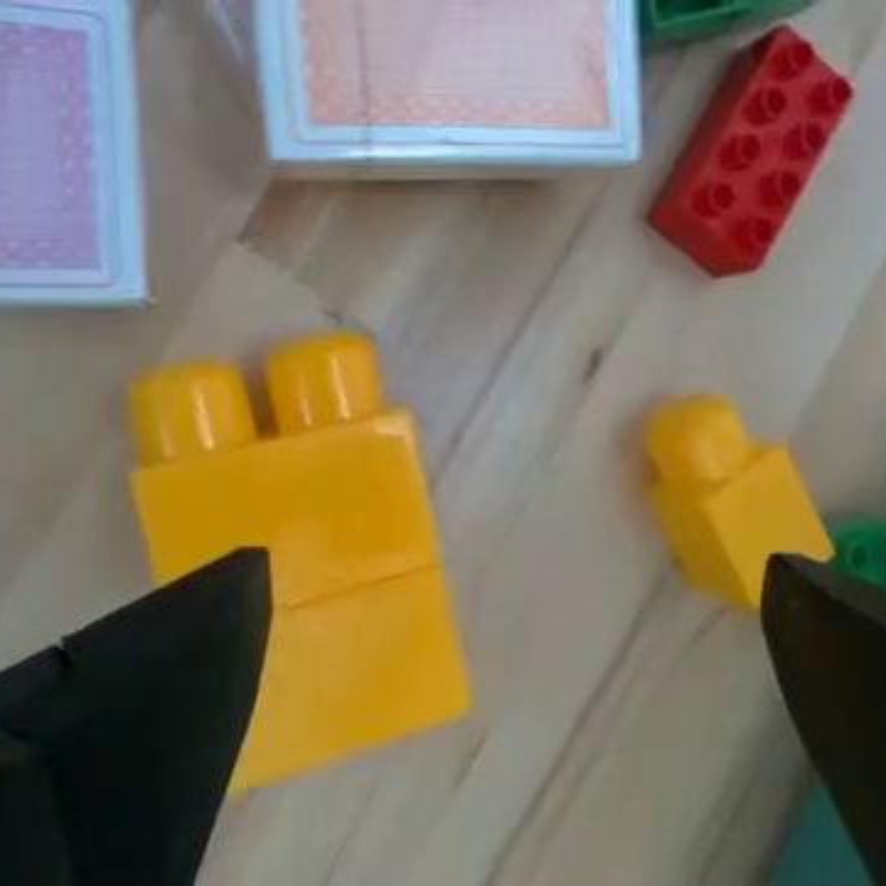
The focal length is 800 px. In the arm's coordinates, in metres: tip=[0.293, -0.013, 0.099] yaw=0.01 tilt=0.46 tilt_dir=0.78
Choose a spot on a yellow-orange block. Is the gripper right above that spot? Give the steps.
Yellow-orange block: pixel (303, 554)
Where the gripper would land: (376, 513)
Gap right in the picture ≈ -0.017 m
Gap up in the picture ≈ -0.009 m
Picture right, in the arm's axes = (cos(yaw), sin(yaw)) = (cos(0.01), sin(0.01)) = (1.000, 0.010)
Picture up, in the arm's axes = (-sin(yaw), cos(yaw)) = (-0.010, 1.000)
Move = gap right × picture right + gap up × picture up = -0.017 × (1.000, 0.010) + (-0.009) × (-0.010, 1.000) = (-0.017, -0.009) m
Target = tip + move = (0.293, -0.013) + (-0.017, -0.009) = (0.276, -0.022) m
Distance to move = √((-0.017)² + (-0.009)²) = 0.019 m
Lined up (within 0.02 m)? 0.019 < 0.02, so yes
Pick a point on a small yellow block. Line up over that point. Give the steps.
Small yellow block: pixel (737, 503)
Where the gripper would land: (376, 513)
Gap right in the picture ≈ 0.100 m
Gap up in the picture ≈ -0.001 m
Picture right, in the arm's axes = (cos(yaw), sin(yaw)) = (cos(0.01), sin(0.01)) = (1.000, 0.010)
Picture up, in the arm's axes = (-sin(yaw), cos(yaw)) = (-0.010, 1.000)
Move = gap right × picture right + gap up × picture up = 0.100 × (1.000, 0.010) + (-0.001) × (-0.010, 1.000) = (0.100, 0.000) m
Target = tip + move = (0.293, -0.013) + (0.100, 0.000) = (0.393, -0.013) m
Distance to move = √(0.100² + 0.000²) = 0.100 m
Lined up before moving (within 0.02 m)? 0.100 ≥ 0.02, so no
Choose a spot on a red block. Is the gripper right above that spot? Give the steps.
Red block: pixel (756, 148)
Where the gripper would land: (376, 513)
Gap right in the picture ≈ 0.111 m
Gap up in the picture ≈ 0.097 m
Picture right, in the arm's axes = (cos(yaw), sin(yaw)) = (cos(0.01), sin(0.01)) = (1.000, 0.010)
Picture up, in the arm's axes = (-sin(yaw), cos(yaw)) = (-0.010, 1.000)
Move = gap right × picture right + gap up × picture up = 0.111 × (1.000, 0.010) + 0.097 × (-0.010, 1.000) = (0.110, 0.098) m
Target = tip + move = (0.293, -0.013) + (0.110, 0.098) = (0.403, 0.085) m
Distance to move = √(0.110² + 0.098²) = 0.147 m
Lined up (within 0.02 m)? 0.147 ≥ 0.02, so no
